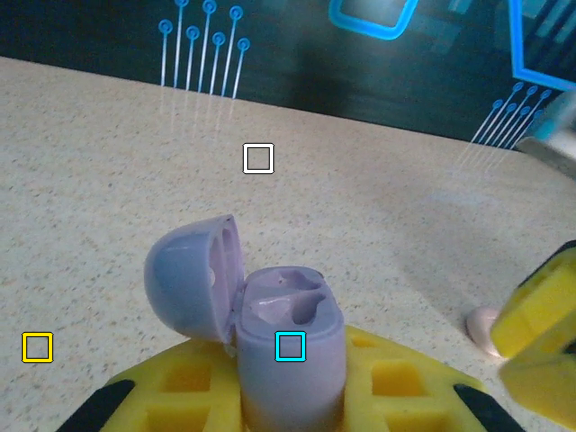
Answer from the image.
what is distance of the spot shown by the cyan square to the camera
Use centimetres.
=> 5.4 centimeters
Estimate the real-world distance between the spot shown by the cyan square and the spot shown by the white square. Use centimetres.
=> 42.4 centimeters
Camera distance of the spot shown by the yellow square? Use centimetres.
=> 23.0 centimeters
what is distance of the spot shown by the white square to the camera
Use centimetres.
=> 46.5 centimeters
